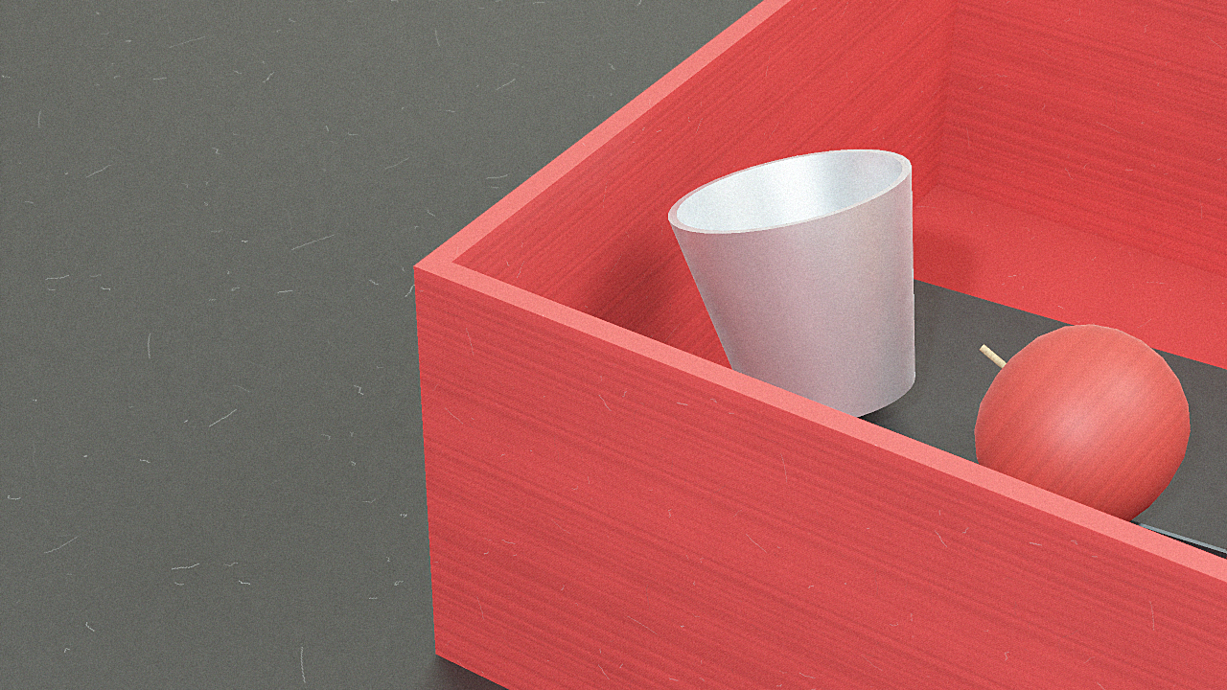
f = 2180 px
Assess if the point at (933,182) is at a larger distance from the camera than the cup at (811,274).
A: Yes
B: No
A: Yes
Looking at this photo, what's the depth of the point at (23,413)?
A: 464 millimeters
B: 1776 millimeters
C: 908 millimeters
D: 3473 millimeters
C: 908 millimeters
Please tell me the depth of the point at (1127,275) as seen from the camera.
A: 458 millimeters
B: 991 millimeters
B: 991 millimeters
